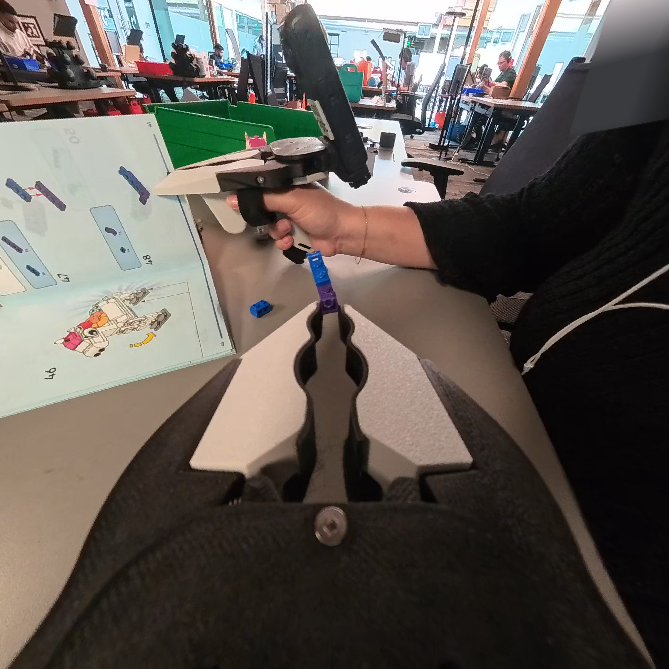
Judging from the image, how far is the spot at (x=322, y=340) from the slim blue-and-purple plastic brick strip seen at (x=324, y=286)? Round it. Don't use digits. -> ten centimetres
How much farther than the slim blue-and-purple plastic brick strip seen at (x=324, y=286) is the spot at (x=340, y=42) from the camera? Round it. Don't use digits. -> four hundred sixty-five centimetres
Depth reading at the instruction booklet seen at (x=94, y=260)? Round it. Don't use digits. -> twenty-four centimetres
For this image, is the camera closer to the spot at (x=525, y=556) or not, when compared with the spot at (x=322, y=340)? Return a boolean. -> true
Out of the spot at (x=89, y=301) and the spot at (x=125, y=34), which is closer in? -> the spot at (x=89, y=301)
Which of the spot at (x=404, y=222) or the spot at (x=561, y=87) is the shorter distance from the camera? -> the spot at (x=404, y=222)
